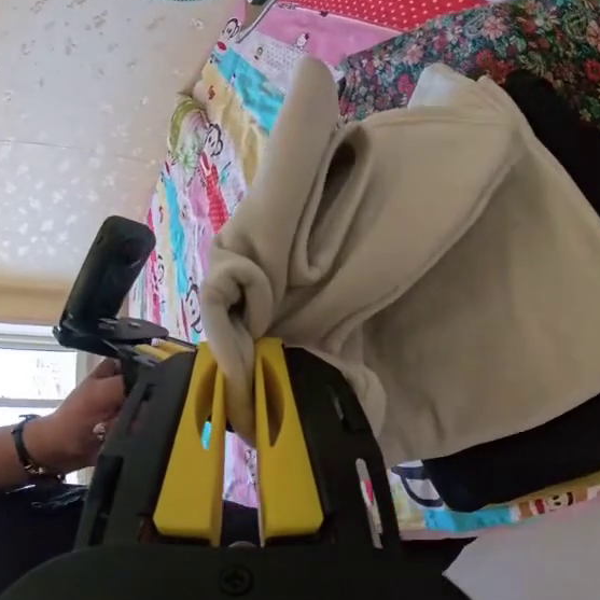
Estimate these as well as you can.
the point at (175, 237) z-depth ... 43 inches.
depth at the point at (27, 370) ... 62 inches.
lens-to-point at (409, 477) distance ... 11 inches.
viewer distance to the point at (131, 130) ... 45 inches.
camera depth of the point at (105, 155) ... 47 inches.
